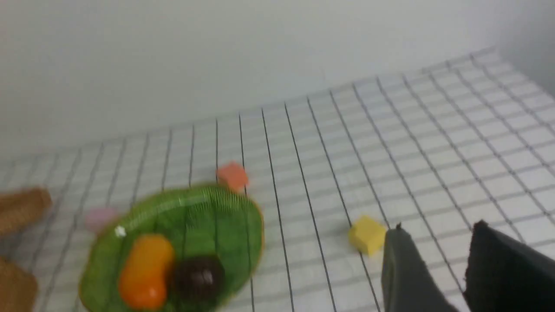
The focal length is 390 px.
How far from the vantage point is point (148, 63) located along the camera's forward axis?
22.81 inches

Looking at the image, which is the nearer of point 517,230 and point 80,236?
point 517,230

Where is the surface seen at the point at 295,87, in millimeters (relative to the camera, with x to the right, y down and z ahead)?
(16, -123, 637)

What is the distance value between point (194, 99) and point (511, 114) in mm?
459

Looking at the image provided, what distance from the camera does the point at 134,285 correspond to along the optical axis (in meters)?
0.40

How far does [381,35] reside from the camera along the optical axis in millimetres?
588

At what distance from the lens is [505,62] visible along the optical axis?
1.932ft

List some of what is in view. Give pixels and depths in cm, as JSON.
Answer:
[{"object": "plate", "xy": [225, 216], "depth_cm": 48.7}]

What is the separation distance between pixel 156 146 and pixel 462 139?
44.7cm

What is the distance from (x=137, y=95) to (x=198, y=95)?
0.09 m

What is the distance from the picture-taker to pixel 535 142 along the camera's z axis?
47.9 cm

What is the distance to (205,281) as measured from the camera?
0.40 meters

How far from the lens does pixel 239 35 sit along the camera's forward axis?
564 millimetres

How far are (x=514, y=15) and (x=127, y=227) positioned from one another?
62.4cm

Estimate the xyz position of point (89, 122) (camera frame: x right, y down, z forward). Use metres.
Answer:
(-0.320, -0.066, 0.646)

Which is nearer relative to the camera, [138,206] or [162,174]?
[138,206]

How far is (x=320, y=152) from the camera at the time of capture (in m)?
0.55
